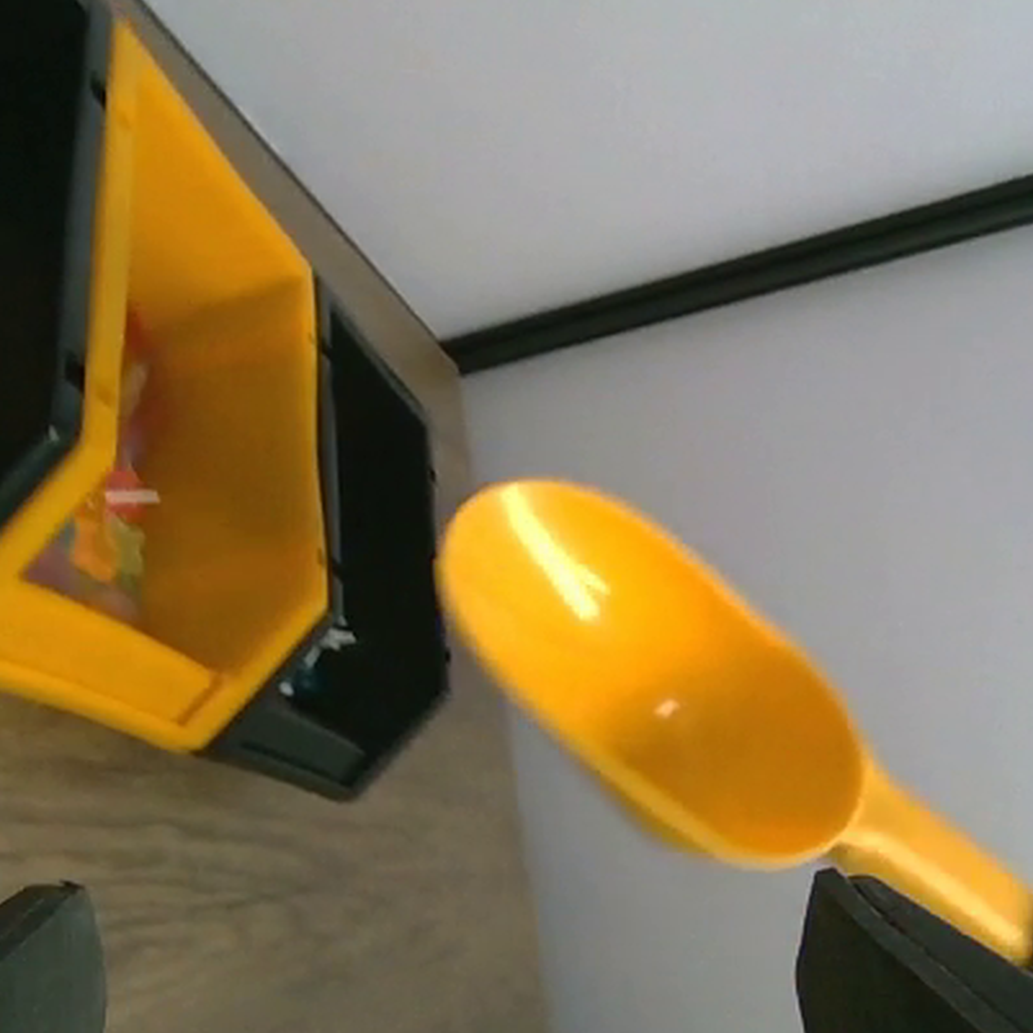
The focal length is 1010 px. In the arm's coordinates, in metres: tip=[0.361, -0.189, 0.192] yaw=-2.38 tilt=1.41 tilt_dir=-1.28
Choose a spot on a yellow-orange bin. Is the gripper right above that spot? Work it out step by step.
Yellow-orange bin: pixel (191, 256)
Going straight down, the gripper lands: left of the picture
Offset right in the picture ≈ 0.085 m
Offset up in the picture ≈ 0.277 m
Picture right, in the arm's axes = (cos(yaw), sin(yaw)) = (cos(-2.38), sin(-2.38)) = (-0.724, -0.690)
Picture up, in the arm's axes = (-sin(yaw), cos(yaw)) = (0.690, -0.724)
Move = offset right · picture right + offset up · picture up = 0.085 · (-0.724, -0.690) + 0.277 · (0.690, -0.724) = (0.130, -0.259) m
New position = tip + move = (0.361, -0.189) + (0.130, -0.259) = (0.491, -0.448) m
Length of the move = √(0.130² + (-0.259)²) = 0.290 m
Lined up (within 0.02 m)? 0.290 ≥ 0.02, so no
